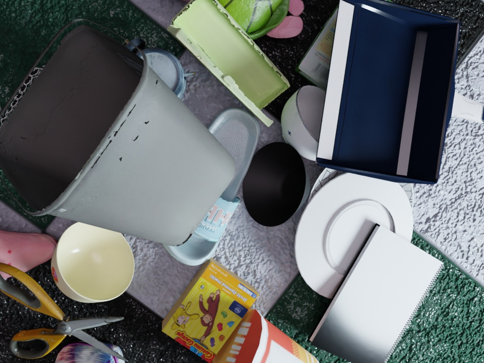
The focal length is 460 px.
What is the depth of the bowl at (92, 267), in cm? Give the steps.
Opposite edges: (50, 262), (134, 262)
True size parallel to the image plane: about 12.0 cm
Size in pixels = 134 - 50 = 84 px
Distance from the camera = focal length * true size / size in pixels = 460 * 12.0 / 84 = 65.7 cm
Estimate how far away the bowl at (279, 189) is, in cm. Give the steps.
Opposite edges: (274, 142), (274, 226)
True size parallel to the image plane: about 12.6 cm
Size in pixels = 226 - 142 = 84 px
Distance from the camera = focal length * true size / size in pixels = 460 * 12.6 / 84 = 69.0 cm
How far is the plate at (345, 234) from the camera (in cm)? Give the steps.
Opposite edges: (332, 178), (332, 297)
True size parallel to the image plane: about 18.1 cm
Size in pixels = 297 - 178 = 119 px
Distance from the camera = focal length * true size / size in pixels = 460 * 18.1 / 119 = 70.0 cm
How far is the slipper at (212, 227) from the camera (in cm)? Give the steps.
Opposite edges: (243, 110), (186, 264)
True size parallel to the image plane: about 24.2 cm
Size in pixels = sqrt((243 - 186)^2 + (264 - 110)^2) = 164 px
Distance from the camera = focal length * true size / size in pixels = 460 * 24.2 / 164 = 67.9 cm
